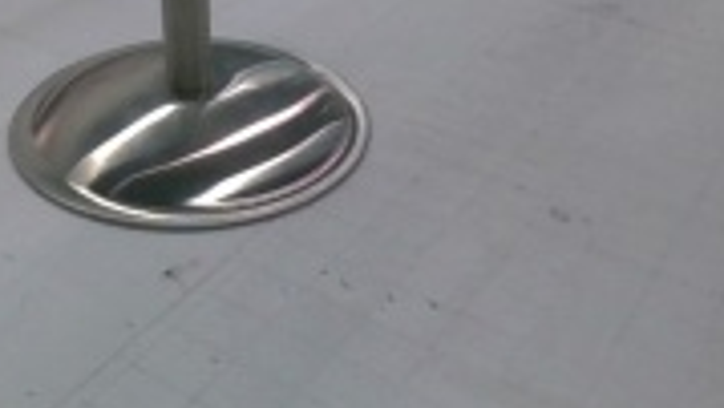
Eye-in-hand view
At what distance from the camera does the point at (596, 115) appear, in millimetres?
402 millimetres.
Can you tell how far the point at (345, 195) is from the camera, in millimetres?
338 millimetres.
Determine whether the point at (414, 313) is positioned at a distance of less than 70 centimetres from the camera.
Yes.
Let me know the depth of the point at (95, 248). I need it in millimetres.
302 millimetres.
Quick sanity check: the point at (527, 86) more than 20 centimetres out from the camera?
Yes.
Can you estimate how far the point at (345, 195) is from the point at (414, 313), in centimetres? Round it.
7 centimetres.
